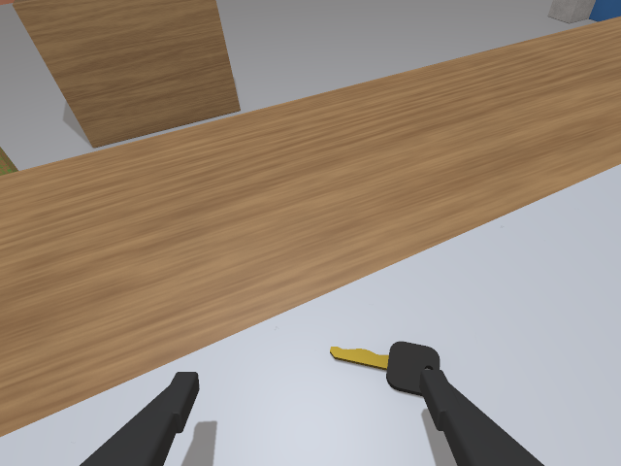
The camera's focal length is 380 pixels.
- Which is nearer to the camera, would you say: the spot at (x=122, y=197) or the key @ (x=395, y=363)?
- the key @ (x=395, y=363)
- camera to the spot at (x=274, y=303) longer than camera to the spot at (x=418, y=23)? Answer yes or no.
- no
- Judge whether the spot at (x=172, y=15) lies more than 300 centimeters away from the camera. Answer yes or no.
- no
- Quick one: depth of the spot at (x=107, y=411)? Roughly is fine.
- 18 centimeters
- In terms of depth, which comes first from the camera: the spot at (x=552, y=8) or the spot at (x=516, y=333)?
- the spot at (x=516, y=333)
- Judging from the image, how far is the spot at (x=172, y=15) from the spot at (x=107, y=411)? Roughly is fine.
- 147 centimeters
